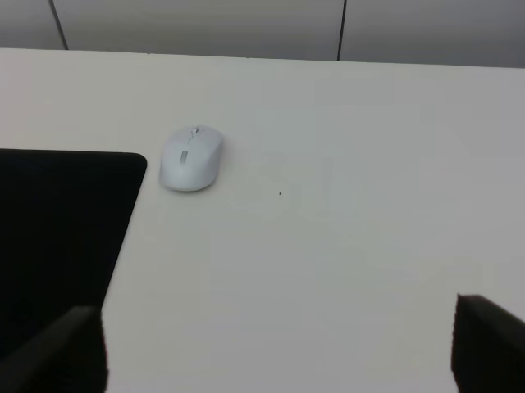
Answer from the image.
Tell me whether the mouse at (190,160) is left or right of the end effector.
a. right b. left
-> b
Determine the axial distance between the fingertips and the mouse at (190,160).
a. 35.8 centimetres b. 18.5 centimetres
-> a
